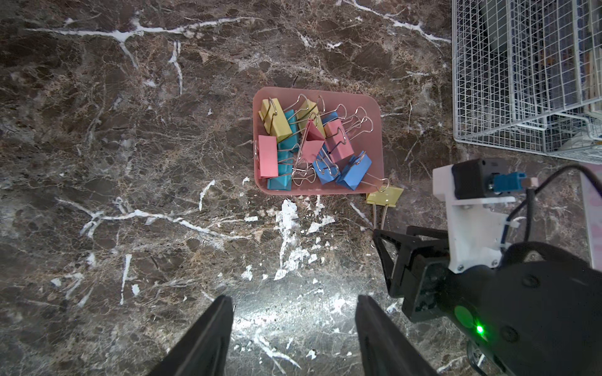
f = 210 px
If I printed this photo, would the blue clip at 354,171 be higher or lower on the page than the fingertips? Higher.
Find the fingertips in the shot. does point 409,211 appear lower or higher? Higher.
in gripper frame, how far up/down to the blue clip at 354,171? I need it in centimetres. Down: 2.8cm.
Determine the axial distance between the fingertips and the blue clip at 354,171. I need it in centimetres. 21.3cm.
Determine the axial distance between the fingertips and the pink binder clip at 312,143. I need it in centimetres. 21.3cm.
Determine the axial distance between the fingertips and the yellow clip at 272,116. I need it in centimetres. 22.5cm.
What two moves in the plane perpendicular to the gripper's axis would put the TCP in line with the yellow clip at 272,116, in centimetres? Left: 2.8cm, then up: 4.0cm.
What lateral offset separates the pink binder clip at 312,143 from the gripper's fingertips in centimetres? Right: 2.4cm.
